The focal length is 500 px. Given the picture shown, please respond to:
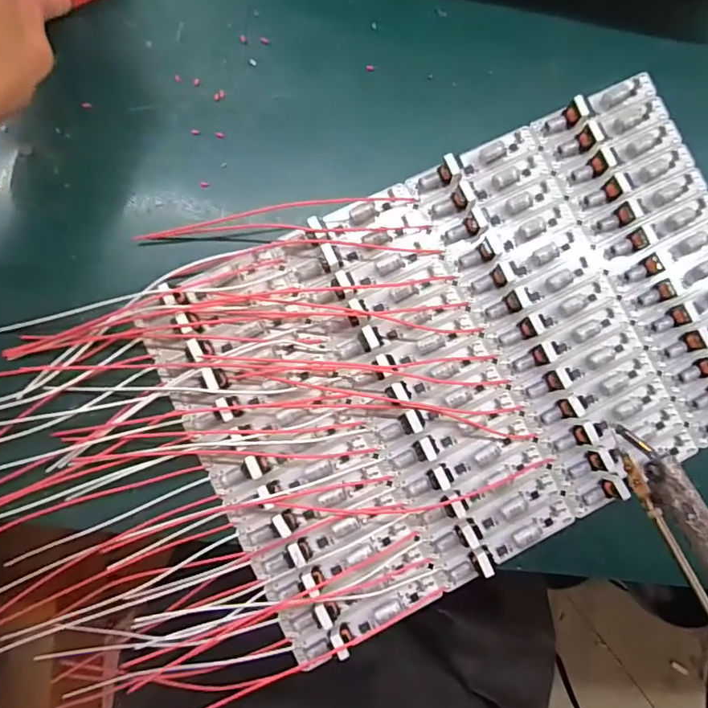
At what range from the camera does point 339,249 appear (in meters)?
0.257

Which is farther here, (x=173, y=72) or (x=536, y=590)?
(x=536, y=590)

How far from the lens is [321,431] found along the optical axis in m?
0.247

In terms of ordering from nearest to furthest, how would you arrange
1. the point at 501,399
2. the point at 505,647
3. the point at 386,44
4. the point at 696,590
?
the point at 696,590
the point at 501,399
the point at 386,44
the point at 505,647

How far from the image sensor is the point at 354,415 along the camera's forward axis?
249 mm

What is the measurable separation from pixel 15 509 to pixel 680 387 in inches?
12.95

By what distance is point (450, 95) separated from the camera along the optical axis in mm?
268

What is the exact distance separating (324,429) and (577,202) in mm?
178

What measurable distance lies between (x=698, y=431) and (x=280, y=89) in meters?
0.280

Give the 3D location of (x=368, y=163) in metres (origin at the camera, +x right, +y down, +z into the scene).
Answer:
(0.009, -0.101, 0.269)

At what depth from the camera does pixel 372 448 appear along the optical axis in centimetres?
24.6

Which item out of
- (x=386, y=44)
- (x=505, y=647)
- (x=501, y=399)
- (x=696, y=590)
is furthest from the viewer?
(x=505, y=647)

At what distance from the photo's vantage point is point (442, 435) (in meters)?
0.245

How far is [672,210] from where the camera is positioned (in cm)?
25.1

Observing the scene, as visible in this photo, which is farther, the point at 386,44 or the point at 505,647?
the point at 505,647

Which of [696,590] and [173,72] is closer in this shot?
[696,590]

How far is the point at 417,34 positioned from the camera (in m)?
0.271

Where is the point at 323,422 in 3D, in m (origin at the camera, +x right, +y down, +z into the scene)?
(-0.014, 0.034, 0.248)

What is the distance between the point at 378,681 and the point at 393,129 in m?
0.350

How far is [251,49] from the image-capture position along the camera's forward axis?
27.2cm

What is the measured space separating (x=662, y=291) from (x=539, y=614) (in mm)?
288

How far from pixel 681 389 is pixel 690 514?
0.281 feet

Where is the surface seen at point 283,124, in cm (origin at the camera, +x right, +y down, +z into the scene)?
(-3.5, -11.8, 26.9)
